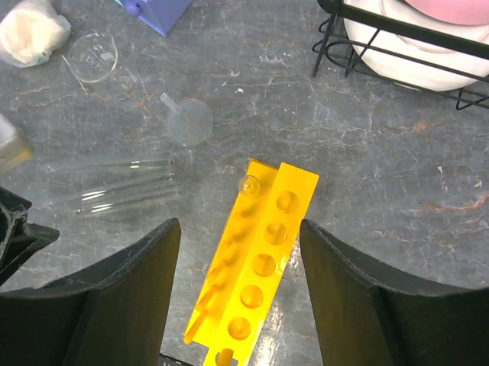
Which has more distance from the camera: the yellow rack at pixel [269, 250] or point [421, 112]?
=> Point [421, 112]
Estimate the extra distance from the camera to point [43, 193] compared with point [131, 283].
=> 0.31 m
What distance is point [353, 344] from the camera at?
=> 0.08 m
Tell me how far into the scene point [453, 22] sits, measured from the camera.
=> 0.32 m
